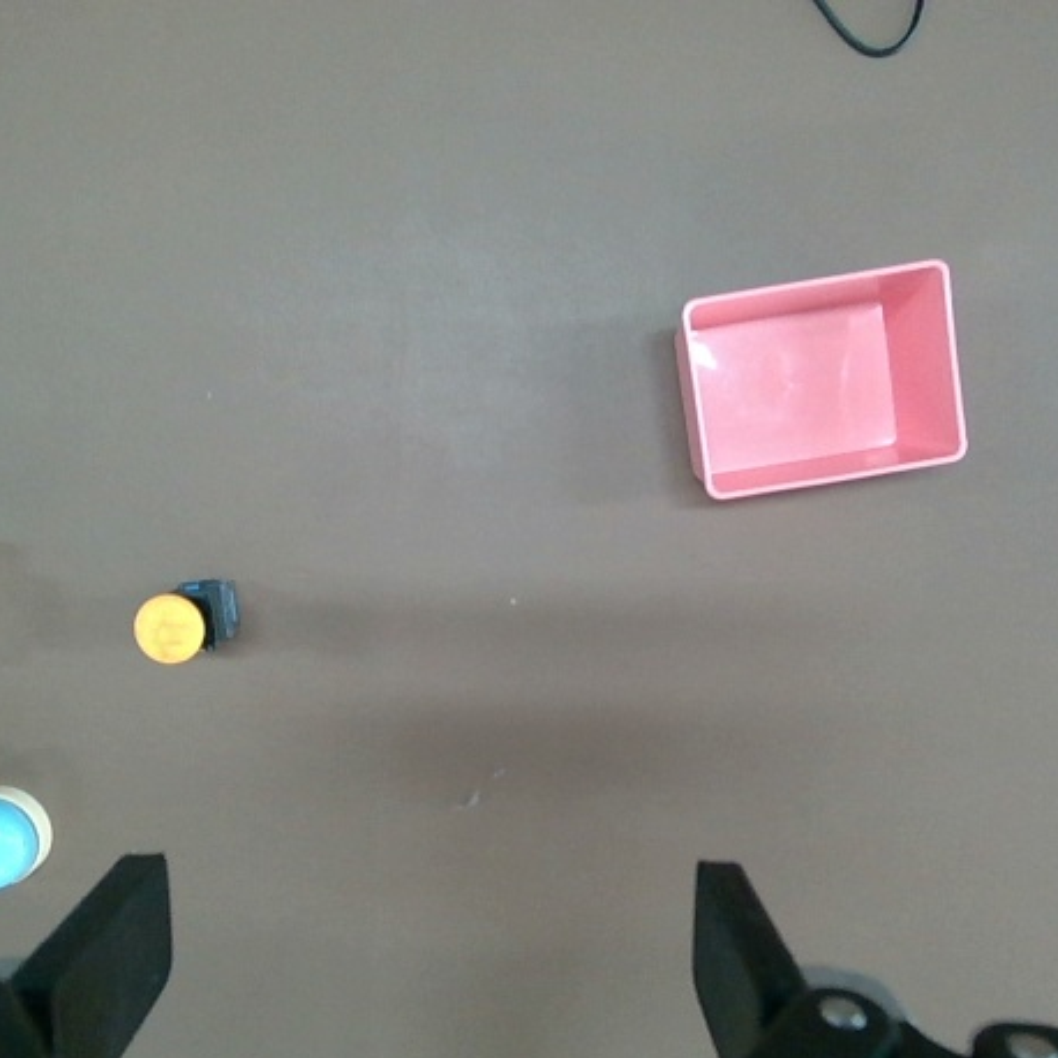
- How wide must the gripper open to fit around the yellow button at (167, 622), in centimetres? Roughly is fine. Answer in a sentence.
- To fit around the yellow button at (167, 622), the fingers should spread 4 centimetres.
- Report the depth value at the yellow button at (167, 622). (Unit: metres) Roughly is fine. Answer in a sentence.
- Looking through the camera, the yellow button at (167, 622) is about 0.49 metres away.
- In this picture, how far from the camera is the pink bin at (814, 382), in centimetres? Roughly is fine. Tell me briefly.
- The pink bin at (814, 382) sits 55 centimetres from the camera.
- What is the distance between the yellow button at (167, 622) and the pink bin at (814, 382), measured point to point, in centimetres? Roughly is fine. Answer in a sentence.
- Measured point to point, the yellow button at (167, 622) and the pink bin at (814, 382) are 41 centimetres apart.
